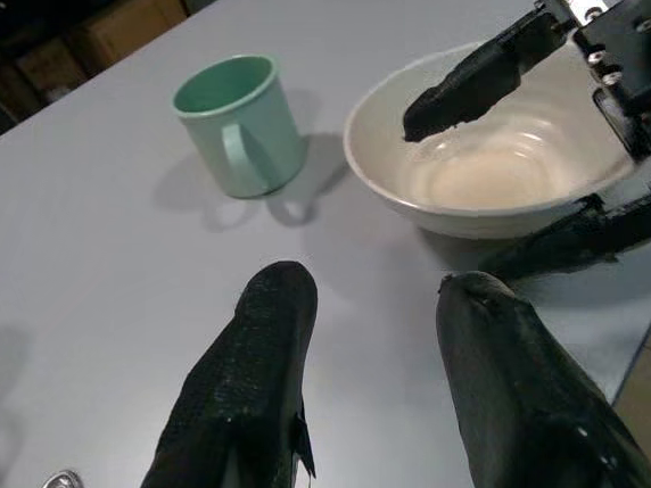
Of the two, the spot at (170, 182) and the spot at (191, 373), which one is farther back?
Options: the spot at (170, 182) | the spot at (191, 373)
the spot at (170, 182)
From this vantage point, how far off is the spot at (9, 360)?
Options: 8.4 centimeters | 32.5 centimeters | 16.5 centimeters
32.5 centimeters
How far from the camera would you say the spot at (451, 96) is?
Options: 13.4 centimeters | 22.5 centimeters
22.5 centimeters
If you measured straight from the spot at (191, 373) to the spot at (362, 221) with a ruler, what would you get?
Options: 12.0 centimeters | 25.6 centimeters | 54.5 centimeters | 5.6 centimeters
25.6 centimeters
Which is closer: the spot at (362, 221), the spot at (181, 403)?
Options: the spot at (362, 221) | the spot at (181, 403)
the spot at (181, 403)
In this picture, how far from the camera is the spot at (154, 344)?
Options: 29.7 centimeters | 63.5 centimeters | 20.3 centimeters | 43.4 centimeters
29.7 centimeters
how far the spot at (170, 182) from the spot at (451, 96)
Options: 74.9 centimeters | 27.6 centimeters | 45.5 centimeters | 123.5 centimeters
27.6 centimeters
Length of the straight line joining the spot at (181, 403) and the spot at (154, 344)?
Options: 13.3 centimeters | 3.6 centimeters | 6.9 centimeters | 25.6 centimeters
25.6 centimeters
